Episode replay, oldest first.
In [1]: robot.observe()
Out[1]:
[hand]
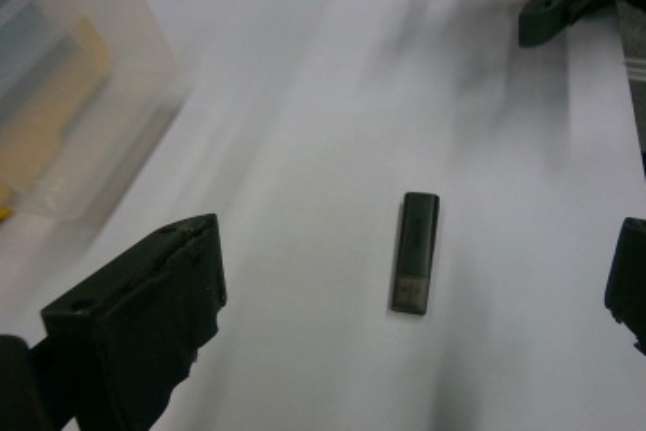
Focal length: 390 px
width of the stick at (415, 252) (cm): 1.7
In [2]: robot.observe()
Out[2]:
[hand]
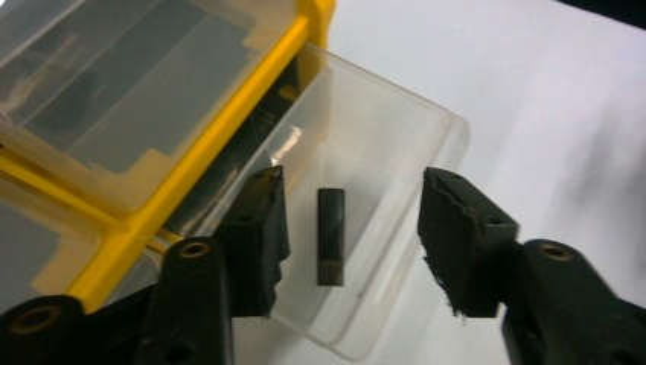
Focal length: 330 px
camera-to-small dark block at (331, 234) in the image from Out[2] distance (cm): 19.9
